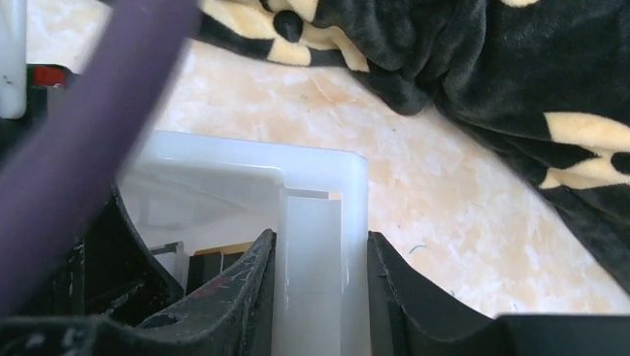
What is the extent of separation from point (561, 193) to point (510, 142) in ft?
0.255

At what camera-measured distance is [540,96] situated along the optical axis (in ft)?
1.042

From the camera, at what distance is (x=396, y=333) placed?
82mm

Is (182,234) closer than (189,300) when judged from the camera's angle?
No

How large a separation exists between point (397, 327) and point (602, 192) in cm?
37.3

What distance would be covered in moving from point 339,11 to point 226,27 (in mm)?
89

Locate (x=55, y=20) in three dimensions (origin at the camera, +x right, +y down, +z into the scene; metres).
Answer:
(-0.177, -0.108, 0.295)

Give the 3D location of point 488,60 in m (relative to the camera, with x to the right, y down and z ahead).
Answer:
(0.130, -0.088, 0.307)

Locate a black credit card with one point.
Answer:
(217,261)

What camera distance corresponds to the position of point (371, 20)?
0.314 meters

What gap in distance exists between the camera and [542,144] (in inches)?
14.20

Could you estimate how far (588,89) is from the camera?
30.2 cm

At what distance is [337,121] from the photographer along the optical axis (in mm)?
356

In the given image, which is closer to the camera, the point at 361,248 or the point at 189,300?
the point at 189,300

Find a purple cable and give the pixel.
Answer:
(72, 140)

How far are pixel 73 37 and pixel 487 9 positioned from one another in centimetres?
28.9

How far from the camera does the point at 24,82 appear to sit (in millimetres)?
103

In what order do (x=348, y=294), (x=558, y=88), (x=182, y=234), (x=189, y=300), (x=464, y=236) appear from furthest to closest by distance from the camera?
(x=464, y=236)
(x=558, y=88)
(x=182, y=234)
(x=348, y=294)
(x=189, y=300)

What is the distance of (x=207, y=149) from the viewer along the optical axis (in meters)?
0.130
